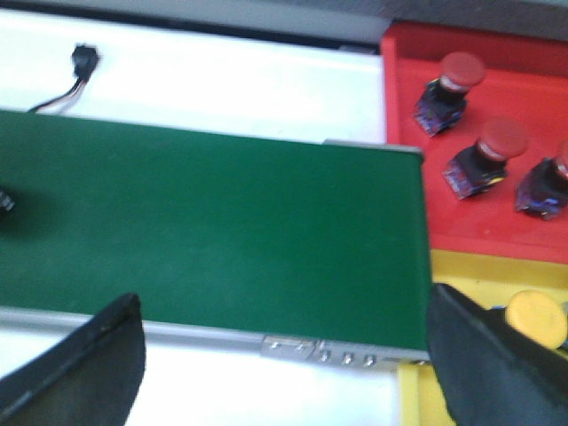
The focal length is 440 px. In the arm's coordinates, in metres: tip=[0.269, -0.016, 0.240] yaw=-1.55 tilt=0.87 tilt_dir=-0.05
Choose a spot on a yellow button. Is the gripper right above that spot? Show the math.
Yellow button: at (533, 314)
Where the gripper would land: (265, 403)
Error right in the image ≈ 0.167 m
Error up in the image ≈ 0.044 m
Image right, in the arm's axes = (cos(yaw), sin(yaw)) = (cos(-1.55), sin(-1.55)) = (0.021, -1.000)
Image up, in the arm's axes = (-sin(yaw), cos(yaw)) = (1.000, 0.021)
Move = error right × image right + error up × image up = 0.167 × (0.021, -1.000) + 0.044 × (1.000, 0.021) = (0.048, -0.166) m
Target = tip + move = (0.269, -0.016) + (0.048, -0.166) = (0.317, -0.182) m
Length of the move = √(0.048² + (-0.166)²) = 0.173 m
Lined up (within 0.02 m)? 0.173 ≥ 0.02, so no
